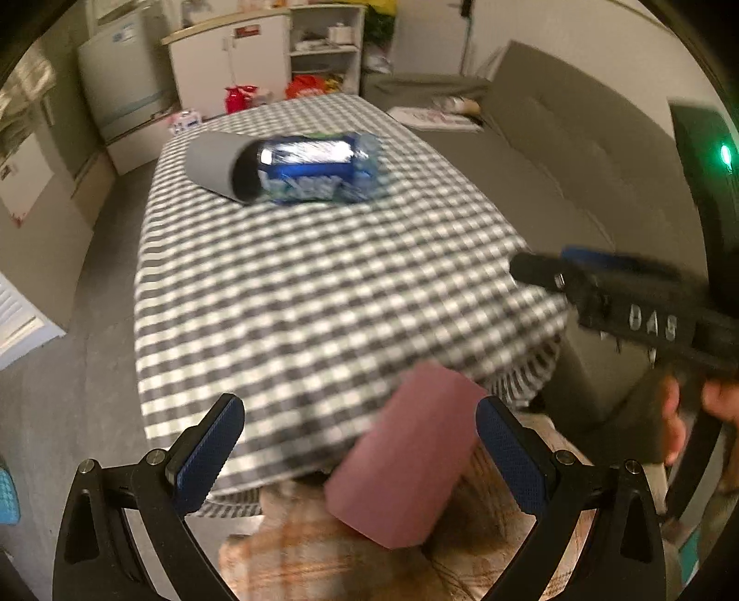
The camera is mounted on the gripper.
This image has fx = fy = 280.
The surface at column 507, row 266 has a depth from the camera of 25 centimeters.
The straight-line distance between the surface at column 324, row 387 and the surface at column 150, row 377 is 14 centimeters.
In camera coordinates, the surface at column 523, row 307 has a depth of 22 centimeters.
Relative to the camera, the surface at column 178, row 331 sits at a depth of 20 centimeters.
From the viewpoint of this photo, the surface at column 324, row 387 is 18 centimeters away.
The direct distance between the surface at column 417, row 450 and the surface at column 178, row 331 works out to 19 centimeters.
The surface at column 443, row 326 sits 21 centimeters from the camera.
